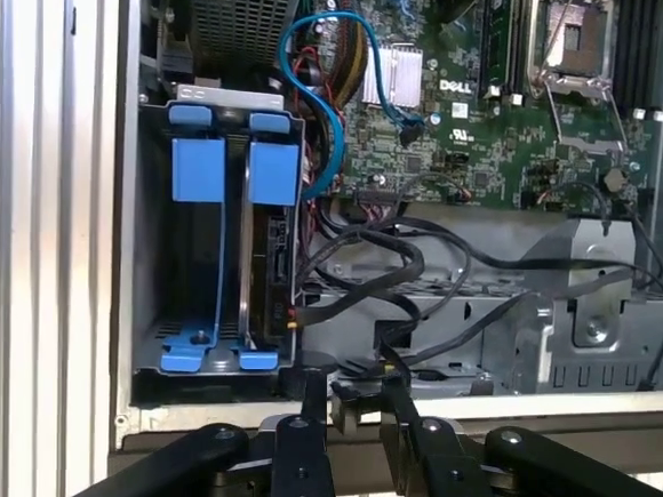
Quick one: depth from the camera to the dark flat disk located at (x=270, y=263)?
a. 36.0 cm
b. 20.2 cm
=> b
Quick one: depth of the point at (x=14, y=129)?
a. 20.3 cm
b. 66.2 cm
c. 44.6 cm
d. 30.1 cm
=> d
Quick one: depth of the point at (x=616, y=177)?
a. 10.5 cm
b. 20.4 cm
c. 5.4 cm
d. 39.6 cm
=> d
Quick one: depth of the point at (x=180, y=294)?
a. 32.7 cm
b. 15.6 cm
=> a
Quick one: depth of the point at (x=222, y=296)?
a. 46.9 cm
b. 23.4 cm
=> b
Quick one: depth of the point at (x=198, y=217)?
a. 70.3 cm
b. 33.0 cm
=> b
